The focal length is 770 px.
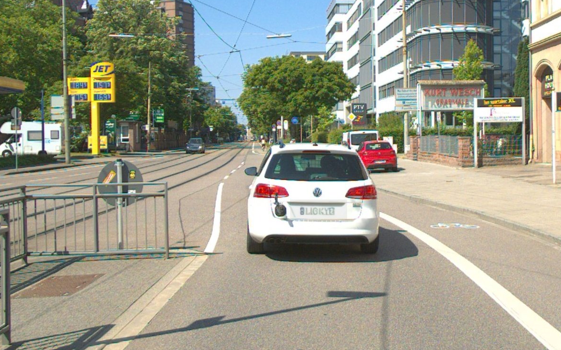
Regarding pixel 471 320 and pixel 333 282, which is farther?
pixel 333 282

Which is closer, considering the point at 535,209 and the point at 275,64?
the point at 535,209

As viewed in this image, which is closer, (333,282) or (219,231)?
(333,282)

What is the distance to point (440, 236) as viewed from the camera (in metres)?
12.1

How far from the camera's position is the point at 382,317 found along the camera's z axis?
21.8 feet

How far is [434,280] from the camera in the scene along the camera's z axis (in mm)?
8243

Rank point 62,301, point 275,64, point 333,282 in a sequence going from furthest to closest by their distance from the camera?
point 275,64 > point 333,282 > point 62,301

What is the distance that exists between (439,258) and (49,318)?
16.4ft

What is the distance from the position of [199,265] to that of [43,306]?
2.28m

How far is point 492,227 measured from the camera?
13.3 m

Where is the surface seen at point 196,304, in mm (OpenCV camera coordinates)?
(-766, 1127, 7140)

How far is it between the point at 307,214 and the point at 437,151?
30.8m

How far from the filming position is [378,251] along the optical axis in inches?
385

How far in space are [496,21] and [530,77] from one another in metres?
43.1

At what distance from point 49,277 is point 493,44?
7071cm

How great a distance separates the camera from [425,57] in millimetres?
69690

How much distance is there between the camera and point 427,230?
41.7 ft

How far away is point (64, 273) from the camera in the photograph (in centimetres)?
914

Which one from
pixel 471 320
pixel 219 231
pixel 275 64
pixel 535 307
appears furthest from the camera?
pixel 275 64

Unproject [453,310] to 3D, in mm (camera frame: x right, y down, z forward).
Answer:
(1536, 1150, 6795)

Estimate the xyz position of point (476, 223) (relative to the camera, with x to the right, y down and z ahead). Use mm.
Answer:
(3620, 862, 14042)

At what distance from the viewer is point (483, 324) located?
6258mm

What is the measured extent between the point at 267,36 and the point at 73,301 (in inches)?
1784
